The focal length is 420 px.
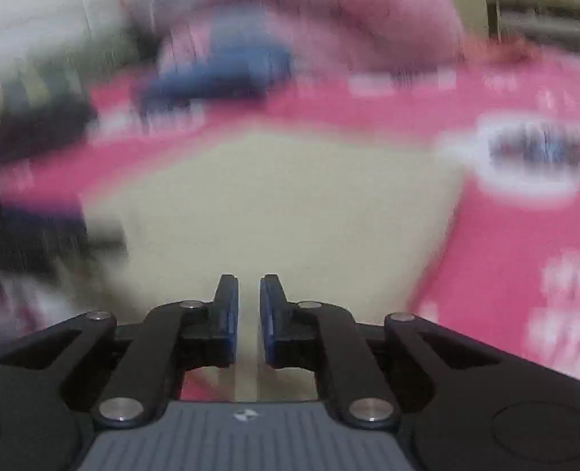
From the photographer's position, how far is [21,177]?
1.604 feet

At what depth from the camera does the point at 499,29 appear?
185.1 cm

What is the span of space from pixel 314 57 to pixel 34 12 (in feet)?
2.859

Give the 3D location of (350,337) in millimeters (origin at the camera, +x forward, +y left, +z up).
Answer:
(87, -13, -21)

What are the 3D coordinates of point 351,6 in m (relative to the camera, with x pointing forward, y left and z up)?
(0.707, -0.124, 0.423)

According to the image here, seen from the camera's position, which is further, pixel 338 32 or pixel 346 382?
pixel 338 32

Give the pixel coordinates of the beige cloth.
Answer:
(295, 199)

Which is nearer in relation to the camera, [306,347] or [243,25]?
[306,347]

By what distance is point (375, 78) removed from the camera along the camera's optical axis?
0.784 m

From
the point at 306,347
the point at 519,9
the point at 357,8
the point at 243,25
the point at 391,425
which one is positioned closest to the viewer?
the point at 391,425

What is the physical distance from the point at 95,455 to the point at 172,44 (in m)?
1.058

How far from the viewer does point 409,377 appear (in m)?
0.076

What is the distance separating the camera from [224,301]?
4.40 inches

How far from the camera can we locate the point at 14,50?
3.053 feet

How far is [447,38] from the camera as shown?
0.759 m

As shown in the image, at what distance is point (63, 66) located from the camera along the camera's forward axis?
0.938 m

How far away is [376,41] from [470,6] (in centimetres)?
156.8

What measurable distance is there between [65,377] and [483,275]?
0.828 feet
